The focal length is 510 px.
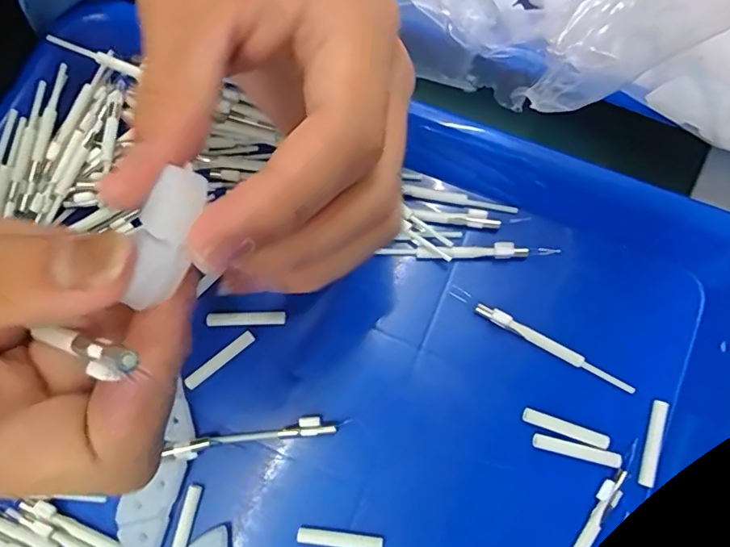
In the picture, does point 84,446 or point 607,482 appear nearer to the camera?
point 84,446

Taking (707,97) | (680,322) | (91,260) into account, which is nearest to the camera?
(91,260)

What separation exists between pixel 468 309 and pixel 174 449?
133 millimetres

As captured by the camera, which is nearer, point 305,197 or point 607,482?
point 305,197

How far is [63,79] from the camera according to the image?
0.761 ft

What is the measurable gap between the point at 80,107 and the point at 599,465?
272 mm

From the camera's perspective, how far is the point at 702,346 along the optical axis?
20.5cm

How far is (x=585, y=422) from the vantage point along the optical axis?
0.204 metres

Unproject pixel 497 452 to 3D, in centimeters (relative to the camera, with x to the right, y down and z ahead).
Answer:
(5.3, 7.2, 20.6)

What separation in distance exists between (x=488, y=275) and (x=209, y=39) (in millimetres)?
147

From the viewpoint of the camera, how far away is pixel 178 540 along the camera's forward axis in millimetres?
201

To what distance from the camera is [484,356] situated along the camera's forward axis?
21.5 centimetres

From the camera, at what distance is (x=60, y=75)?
23.1cm

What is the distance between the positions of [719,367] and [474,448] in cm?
10.1

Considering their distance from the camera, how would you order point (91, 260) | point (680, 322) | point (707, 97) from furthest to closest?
1. point (680, 322)
2. point (707, 97)
3. point (91, 260)

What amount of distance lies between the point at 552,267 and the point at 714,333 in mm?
66

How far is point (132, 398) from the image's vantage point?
11.6 cm

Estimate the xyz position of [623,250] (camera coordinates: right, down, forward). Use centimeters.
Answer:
(10.9, -1.0, 21.5)

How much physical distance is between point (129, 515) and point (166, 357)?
118mm

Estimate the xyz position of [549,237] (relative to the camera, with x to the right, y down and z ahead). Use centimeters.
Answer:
(8.0, -1.6, 22.1)

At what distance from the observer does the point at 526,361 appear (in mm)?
212

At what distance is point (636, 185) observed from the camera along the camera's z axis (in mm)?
205

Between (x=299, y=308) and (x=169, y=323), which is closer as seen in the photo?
(x=169, y=323)
